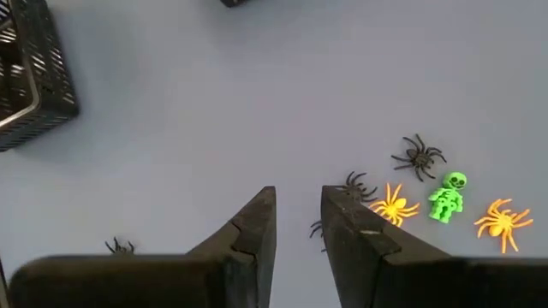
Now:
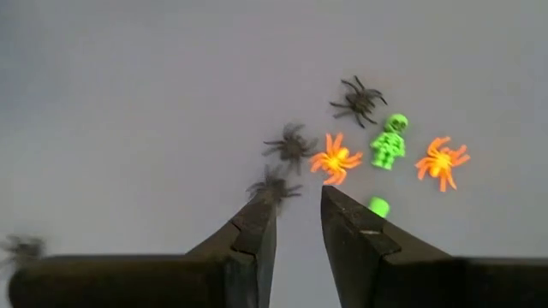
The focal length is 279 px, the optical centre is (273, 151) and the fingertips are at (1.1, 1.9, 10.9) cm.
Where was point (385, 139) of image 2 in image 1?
[443, 194]
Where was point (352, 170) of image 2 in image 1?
[408, 219]
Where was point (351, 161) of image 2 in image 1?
[408, 211]
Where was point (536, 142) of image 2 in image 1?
out of view
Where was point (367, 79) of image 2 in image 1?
[428, 137]
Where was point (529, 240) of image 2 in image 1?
out of view
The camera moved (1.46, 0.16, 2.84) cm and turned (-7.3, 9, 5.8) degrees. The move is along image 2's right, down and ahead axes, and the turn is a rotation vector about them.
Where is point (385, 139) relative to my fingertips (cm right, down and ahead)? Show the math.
In image 1: (443, 194)
Lens distortion: small
With the camera's turn undone = (443, 194) rotated by (7.3, -9, -5.8) degrees = (388, 142)
Disparity in x = 388 - 385 = 3 px, too small to triangulate
Estimated depth: about 17.4 cm
Right of the camera = (x - centre x) * depth / focal length = (385 - 273) * 17.4 / 279 = 7.0 cm
Down from the camera = (y - centre y) * depth / focal length = (139 - 151) * 17.4 / 279 = -0.7 cm
From the fingertips = (right, down, depth) - fingertips = (7.0, -0.7, 17.4) - (1.1, 1.9, 10.9) = (5.9, -2.6, 6.5) cm
Would closing now pinch that exact spot? no
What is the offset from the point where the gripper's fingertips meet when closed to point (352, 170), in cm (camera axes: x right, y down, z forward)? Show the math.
In image 1: (408, 219)
Lens distortion: small
With the camera's turn undone = (408, 219) rotated by (7.3, -9, -5.8) degrees = (359, 169)
Disparity in x = 359 - 352 = 7 px, too small to triangulate
Estimated depth: about 17.7 cm
Right of the camera = (x - centre x) * depth / focal length = (352 - 273) * 17.7 / 279 = 5.0 cm
Down from the camera = (y - centre y) * depth / focal length = (170 - 151) * 17.7 / 279 = 1.2 cm
From the fingertips = (right, down, depth) - fingertips = (5.0, 1.2, 17.7) - (1.1, 1.9, 10.9) = (3.9, -0.7, 6.8) cm
Would closing now pinch that exact spot? no
